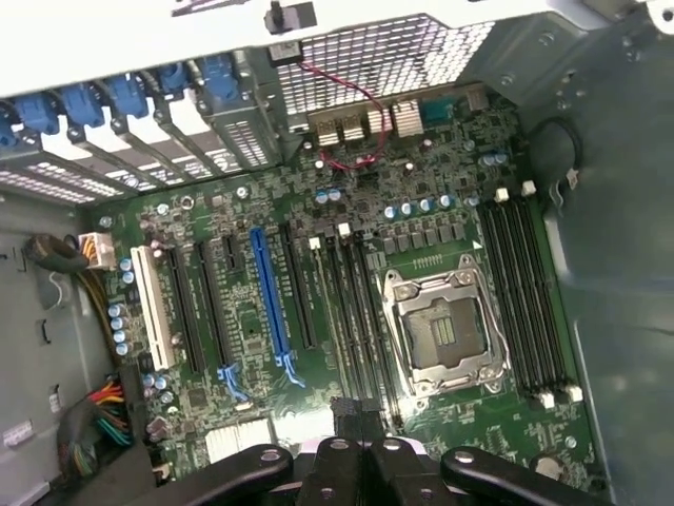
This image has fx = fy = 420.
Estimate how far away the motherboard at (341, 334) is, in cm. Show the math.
Physical span ≈ 30.4 cm
Opposite edges: (144, 381), (556, 285)
Span in the image = √((556 - 144)² + (381 - 285)²) = 423 px
Depth = focal length × physical span / span in the image = 420 × 30.4 / 423 = 30.2 cm
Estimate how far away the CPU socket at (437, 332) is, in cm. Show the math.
Physical span ≈ 7.6 cm
Opposite edges: (394, 344), (495, 317)
Span in the image = √((495 - 394)² + (344 - 317)²) = 105 px
Depth = focal length × physical span / span in the image = 420 × 7.6 / 105 = 30.4 cm
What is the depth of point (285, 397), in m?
0.296
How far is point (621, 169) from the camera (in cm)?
22.2
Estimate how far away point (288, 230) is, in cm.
29.0
